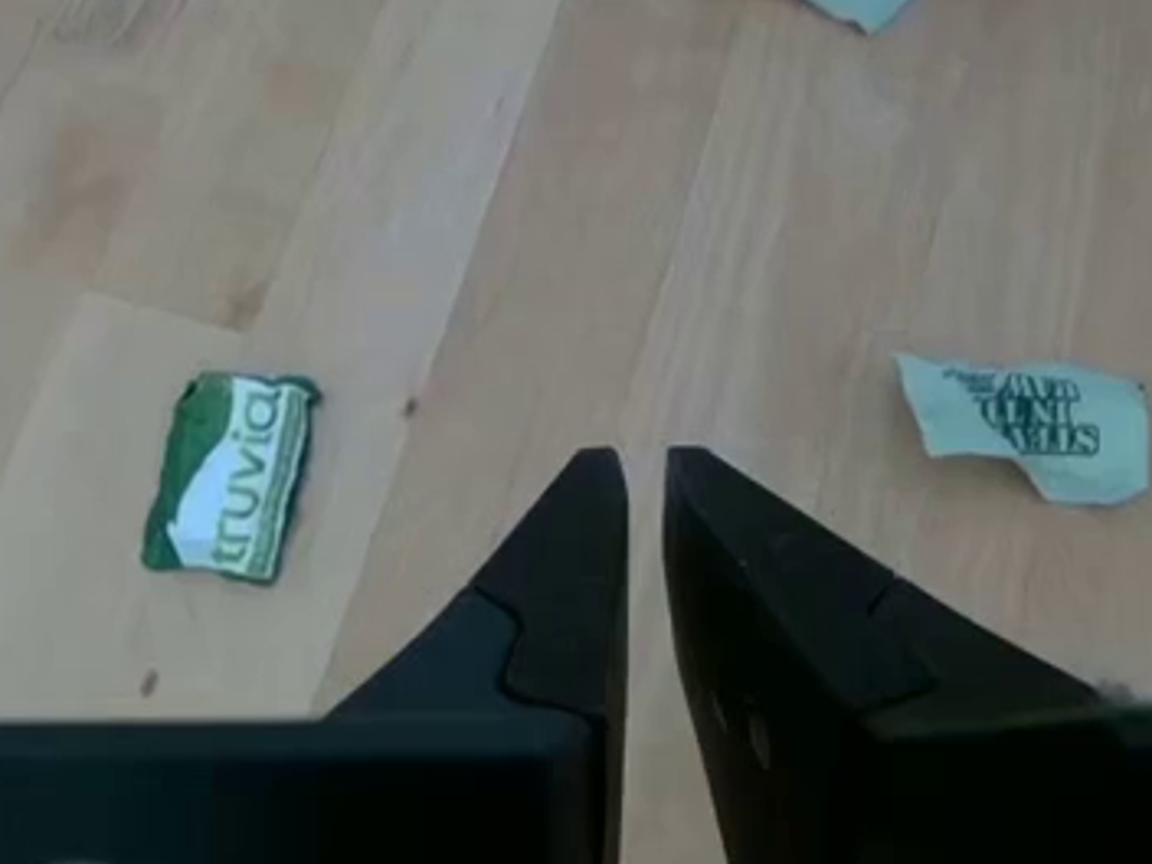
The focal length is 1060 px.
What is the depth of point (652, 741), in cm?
21.8
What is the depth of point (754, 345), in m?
0.242
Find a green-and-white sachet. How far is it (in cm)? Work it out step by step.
Position in the image: (230, 476)
Edge pixels: (208, 569), (256, 376)
Size in the image = sqrt((256 - 208)**2 + (569 - 376)**2) = 199 px
Physical size ~ 4.4 cm
Distance = focal length * physical size / size in the image = 1060 * 4.4 / 199 = 23.4 cm
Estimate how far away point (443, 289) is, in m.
0.254
